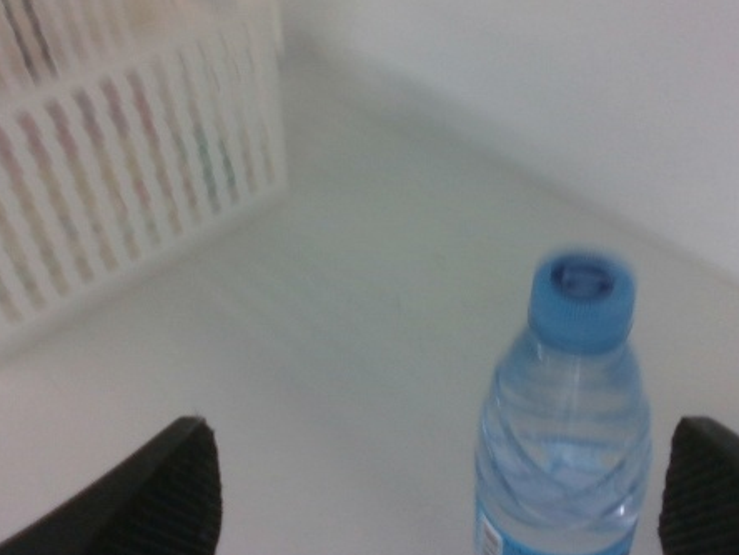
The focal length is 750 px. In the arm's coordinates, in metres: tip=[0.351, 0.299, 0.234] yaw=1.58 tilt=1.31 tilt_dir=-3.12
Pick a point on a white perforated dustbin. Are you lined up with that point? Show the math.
White perforated dustbin: at (94, 165)
Where the gripper would land if lowered straight down: below the image
Gap right in the image ≈ -0.185 m
Gap up in the image ≈ 0.294 m
Image right, in the arm's axes = (cos(yaw), sin(yaw)) = (cos(1.58), sin(1.58)) = (-0.009, 1.000)
Image up, in the arm's axes = (-sin(yaw), cos(yaw)) = (-1.000, -0.009)
Move = gap right · image right + gap up · image up = -0.185 · (-0.009, 1.000) + 0.294 · (-1.000, -0.009) = (-0.292, -0.188) m
Goal = tip + move = (0.351, 0.299) + (-0.292, -0.188) = (0.059, 0.111) m
Distance to move = √((-0.292)² + (-0.188)²) = 0.347 m
Lined up (within 0.02 m)? 0.347 ≥ 0.02, so no
